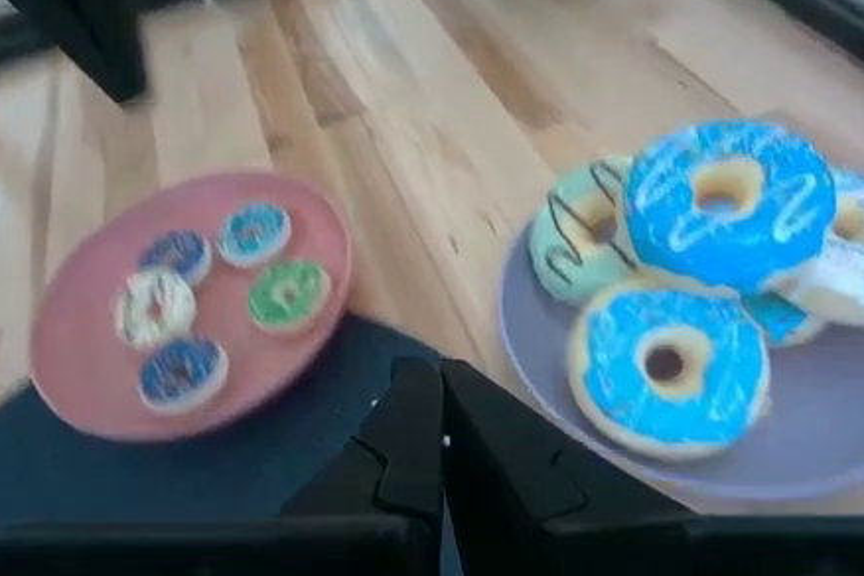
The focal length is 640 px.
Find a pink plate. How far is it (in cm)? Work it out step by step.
Position in the image: (68, 340)
Edge pixels: (48, 404), (337, 211)
Size in pixels = √((337 − 48)² + (404 − 211)²) = 348 px
True size ≈ 19.5 cm
Depth = focal length × true size / size in pixels = 640 × 19.5 / 348 = 35.9 cm
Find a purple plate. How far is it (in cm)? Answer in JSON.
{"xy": [849, 431], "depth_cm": 28.0}
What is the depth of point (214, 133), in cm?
52.3
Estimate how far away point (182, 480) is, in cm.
33.4
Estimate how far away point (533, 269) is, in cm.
35.5
